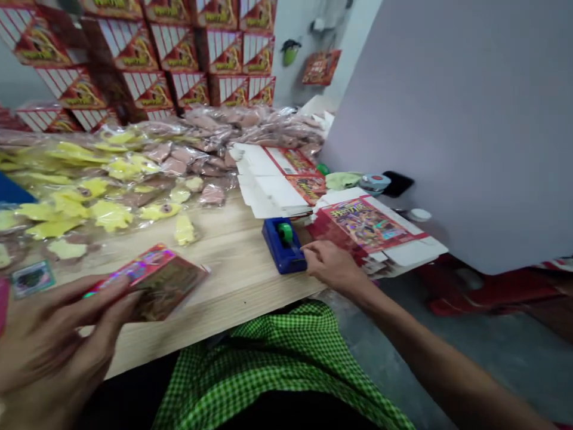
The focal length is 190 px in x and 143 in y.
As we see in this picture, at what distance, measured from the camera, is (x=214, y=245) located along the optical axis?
0.417 meters

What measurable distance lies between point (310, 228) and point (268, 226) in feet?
0.388

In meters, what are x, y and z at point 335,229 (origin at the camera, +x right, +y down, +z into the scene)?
(0.097, 0.040, 0.404)

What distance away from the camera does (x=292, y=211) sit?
450 mm

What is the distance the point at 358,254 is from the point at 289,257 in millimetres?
127

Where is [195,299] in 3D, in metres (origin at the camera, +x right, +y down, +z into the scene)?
(-0.169, 0.209, 0.326)

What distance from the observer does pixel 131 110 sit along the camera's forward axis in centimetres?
83.0

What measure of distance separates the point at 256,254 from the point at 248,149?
432mm

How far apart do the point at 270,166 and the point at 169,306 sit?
1.599 ft

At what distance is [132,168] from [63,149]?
0.765 ft

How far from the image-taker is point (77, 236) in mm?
357

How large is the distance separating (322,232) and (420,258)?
0.173 m

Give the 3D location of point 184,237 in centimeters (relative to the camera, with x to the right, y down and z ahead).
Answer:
(-24.0, 7.1, 40.9)

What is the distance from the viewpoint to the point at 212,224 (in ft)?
1.586

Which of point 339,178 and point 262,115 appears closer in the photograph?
point 339,178

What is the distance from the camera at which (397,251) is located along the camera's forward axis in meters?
0.358

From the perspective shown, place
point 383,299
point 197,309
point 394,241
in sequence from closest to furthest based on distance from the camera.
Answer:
point 383,299
point 197,309
point 394,241

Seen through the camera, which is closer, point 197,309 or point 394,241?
point 197,309

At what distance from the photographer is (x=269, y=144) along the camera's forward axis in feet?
2.053

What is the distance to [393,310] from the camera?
250mm

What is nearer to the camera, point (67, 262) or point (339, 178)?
point (67, 262)

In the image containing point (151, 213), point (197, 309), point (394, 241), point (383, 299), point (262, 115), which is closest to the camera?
point (383, 299)

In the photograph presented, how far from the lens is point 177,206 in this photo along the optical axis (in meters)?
0.481
